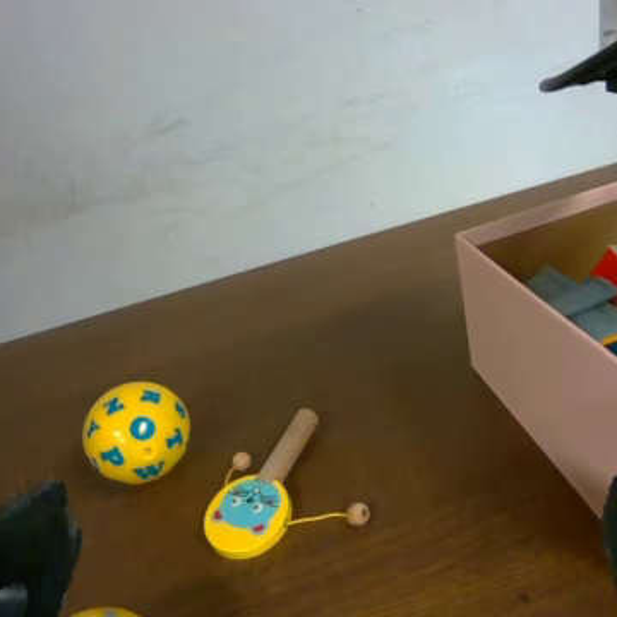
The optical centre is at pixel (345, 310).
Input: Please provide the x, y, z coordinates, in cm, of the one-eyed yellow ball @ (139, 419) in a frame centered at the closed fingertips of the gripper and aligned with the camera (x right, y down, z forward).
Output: (-12.1, 3.1, 23.6)
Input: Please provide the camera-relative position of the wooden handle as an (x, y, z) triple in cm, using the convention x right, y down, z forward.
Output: (-3.3, 8.4, 34.6)
